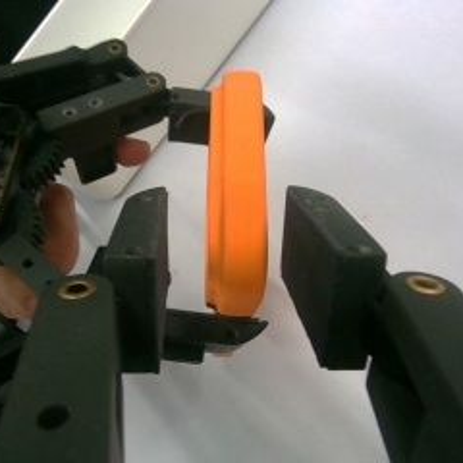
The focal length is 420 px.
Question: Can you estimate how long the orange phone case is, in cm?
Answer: 7.4

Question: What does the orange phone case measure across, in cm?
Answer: 1.6

